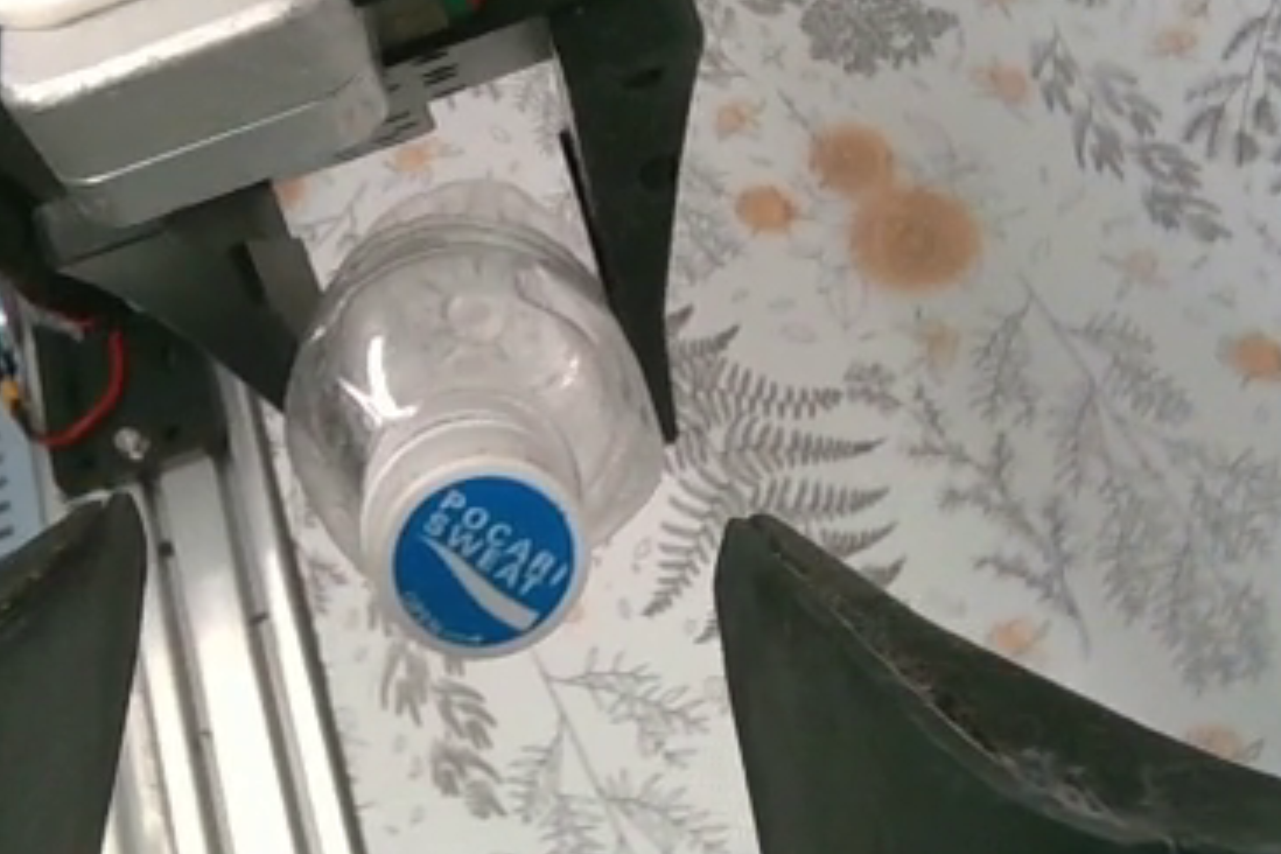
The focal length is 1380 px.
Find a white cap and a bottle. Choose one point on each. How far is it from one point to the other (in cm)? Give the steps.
White cap: at (474, 526), depth: about 17.9 cm
Bottle: at (474, 421), depth: about 18.9 cm
Difference across the image: about 1.3 cm
Depth difference = 18.9 - 17.9 = 1.0 cm
Distance = sqrt(difference across the image^2 + depth difference^2) = sqrt(1.3^2 + 1.0^2) = 1.6 cm
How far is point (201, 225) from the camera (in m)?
0.235
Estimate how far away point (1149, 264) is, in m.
0.484
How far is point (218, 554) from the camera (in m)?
0.517
